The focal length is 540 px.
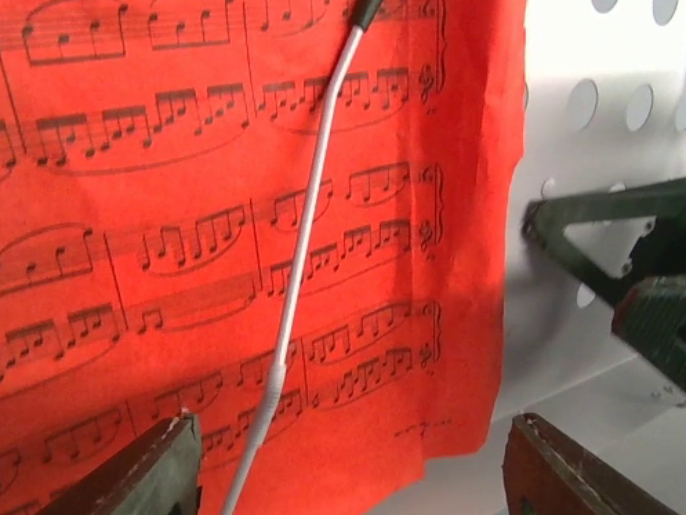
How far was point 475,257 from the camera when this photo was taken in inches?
6.79

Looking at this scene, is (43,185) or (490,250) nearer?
(43,185)

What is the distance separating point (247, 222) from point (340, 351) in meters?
0.06

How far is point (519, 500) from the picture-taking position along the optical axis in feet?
0.28

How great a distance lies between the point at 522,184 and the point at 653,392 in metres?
0.16

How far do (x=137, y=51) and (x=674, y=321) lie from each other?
150mm

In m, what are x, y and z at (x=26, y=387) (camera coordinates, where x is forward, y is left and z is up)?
(0.126, 0.074, -0.030)

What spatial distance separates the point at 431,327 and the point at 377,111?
75 mm

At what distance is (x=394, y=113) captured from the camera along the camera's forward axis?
156 mm

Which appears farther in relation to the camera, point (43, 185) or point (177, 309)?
point (177, 309)

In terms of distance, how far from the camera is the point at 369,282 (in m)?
0.17

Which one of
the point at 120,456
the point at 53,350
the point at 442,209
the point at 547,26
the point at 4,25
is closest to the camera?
the point at 120,456

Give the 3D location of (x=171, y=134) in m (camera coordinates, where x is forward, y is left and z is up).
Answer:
(0.125, 0.040, 0.028)

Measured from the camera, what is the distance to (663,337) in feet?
0.48

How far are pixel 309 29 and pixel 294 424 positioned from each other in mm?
118

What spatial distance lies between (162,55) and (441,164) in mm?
83

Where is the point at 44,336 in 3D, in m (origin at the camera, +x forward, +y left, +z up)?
(0.125, 0.069, -0.018)

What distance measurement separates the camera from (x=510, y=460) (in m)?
0.09

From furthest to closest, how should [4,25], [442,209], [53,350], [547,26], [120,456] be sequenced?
[547,26] → [442,209] → [53,350] → [4,25] → [120,456]

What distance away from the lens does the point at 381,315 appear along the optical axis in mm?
182

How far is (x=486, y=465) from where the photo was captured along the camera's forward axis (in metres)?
0.23

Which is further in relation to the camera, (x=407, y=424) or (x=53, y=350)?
(x=407, y=424)

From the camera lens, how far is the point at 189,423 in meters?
0.09
